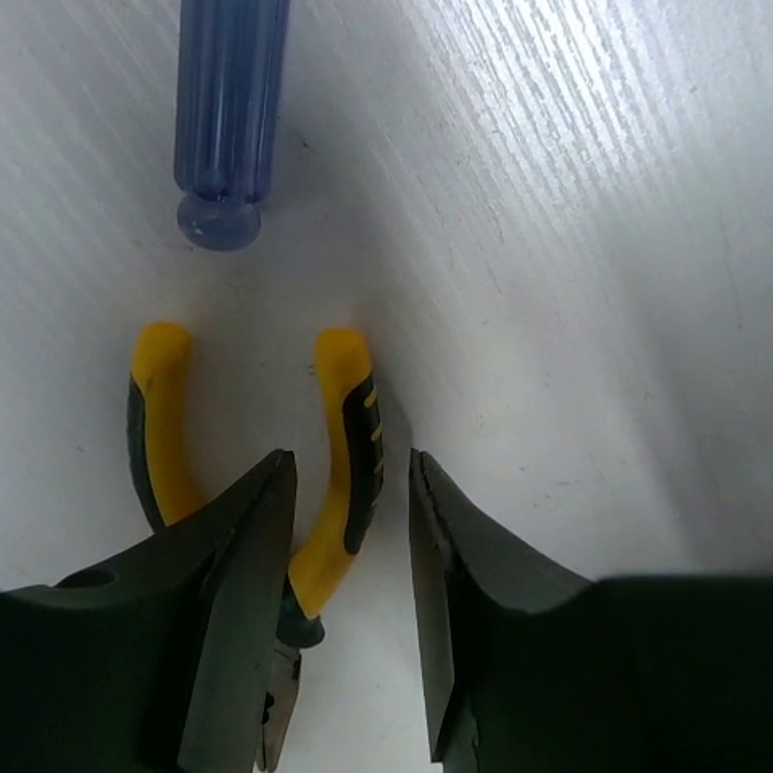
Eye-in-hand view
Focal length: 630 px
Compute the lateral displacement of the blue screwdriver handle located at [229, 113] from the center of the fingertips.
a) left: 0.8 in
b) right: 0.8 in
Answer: a) left: 0.8 in
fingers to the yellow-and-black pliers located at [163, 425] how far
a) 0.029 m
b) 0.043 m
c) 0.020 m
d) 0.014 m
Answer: b) 0.043 m
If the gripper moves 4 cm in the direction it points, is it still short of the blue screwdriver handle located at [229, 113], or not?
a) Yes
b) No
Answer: b) No
